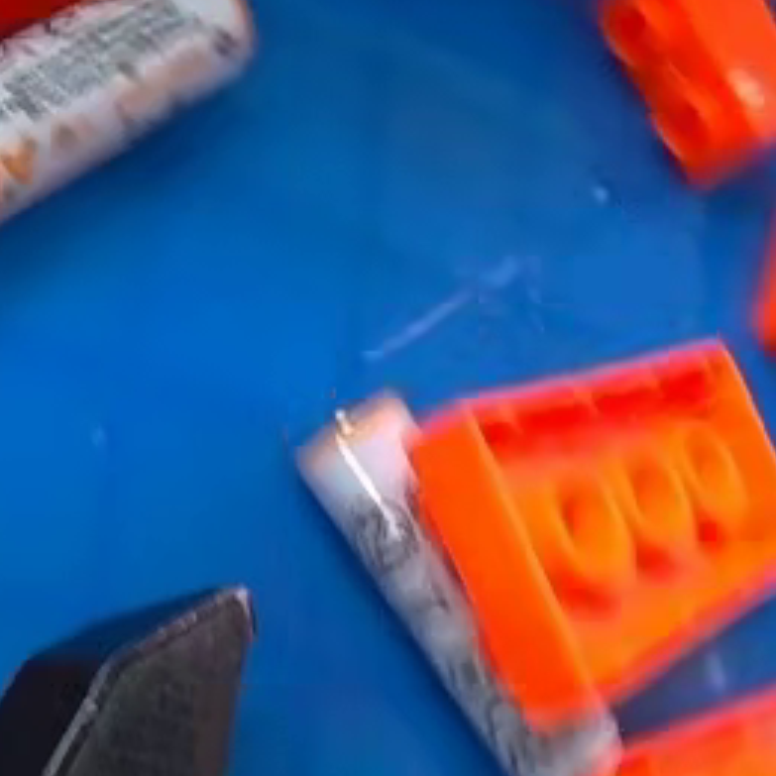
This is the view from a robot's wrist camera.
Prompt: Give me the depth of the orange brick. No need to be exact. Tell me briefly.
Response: Approximately 13 centimeters.

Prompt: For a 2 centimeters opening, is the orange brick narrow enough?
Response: Nope.

